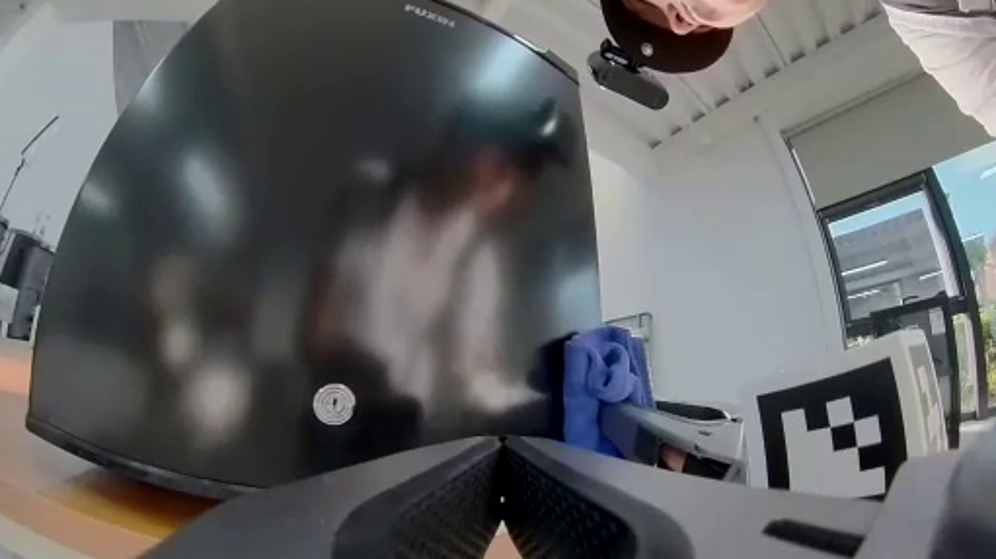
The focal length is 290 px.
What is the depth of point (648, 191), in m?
2.600
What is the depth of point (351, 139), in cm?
17.1
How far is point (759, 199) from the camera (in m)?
1.750
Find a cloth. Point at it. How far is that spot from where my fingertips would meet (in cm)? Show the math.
Where the fingertips would meet: pixel (521, 429), depth ≈ 11.0 cm
Cloth: pixel (605, 361), depth ≈ 19.9 cm
Forward = object depth - fingertip depth = 19.9 - 11.0 = 8.9 cm
Right of the fingertips ≈ 6.5 cm
Down from the fingertips ≈ -0.6 cm
Total distance = √(forward² + right² + down²) = √(8.9² + 6.5² + (-0.6)²) = 11.0 cm
